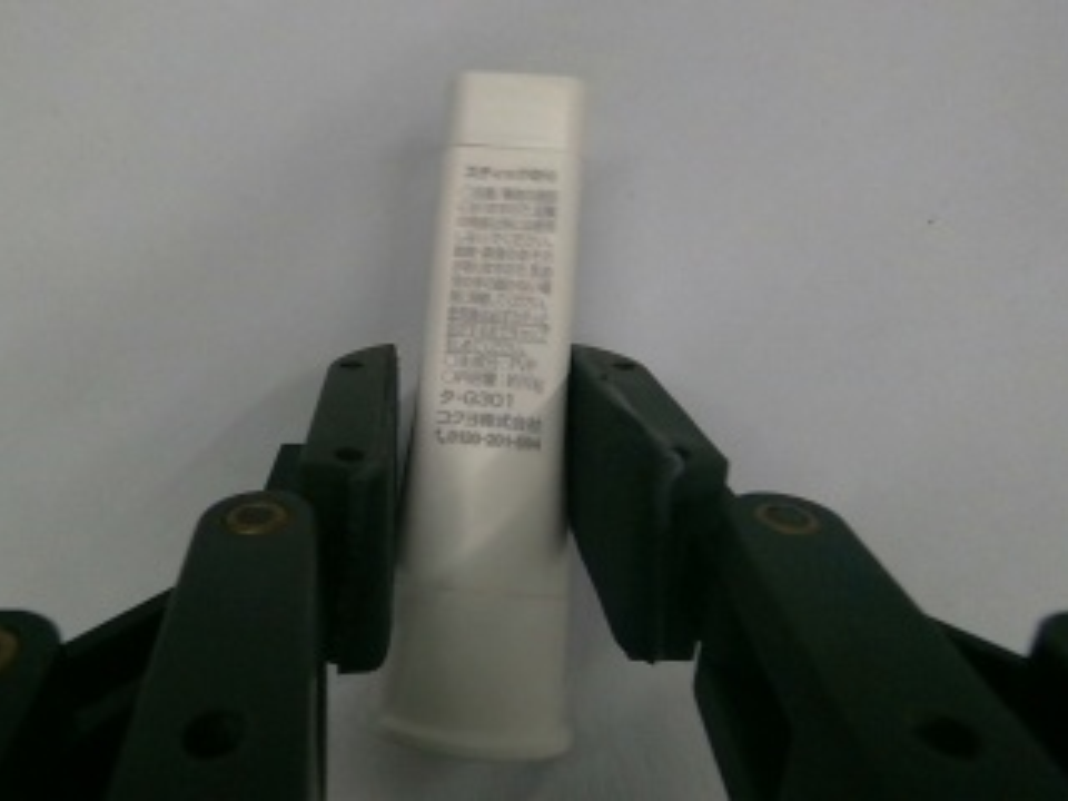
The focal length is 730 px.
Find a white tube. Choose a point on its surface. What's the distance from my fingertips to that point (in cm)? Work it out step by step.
Where the fingertips would meet: at (498, 413), depth ≈ 11.2 cm
White tube: at (495, 335), depth ≈ 8.8 cm
Forward = object depth − fingertip depth = 8.8 − 11.2 = -2.4 cm
Right of the fingertips ≈ -0.2 cm
Down from the fingertips ≈ -1.0 cm
Straight-line distance = √(forward² + right² + down²) = √((-2.4)² + (-0.2)² + (-1.0)²) = 2.6 cm
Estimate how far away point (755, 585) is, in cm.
6.2
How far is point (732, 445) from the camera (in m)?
0.110
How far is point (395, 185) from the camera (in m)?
0.119
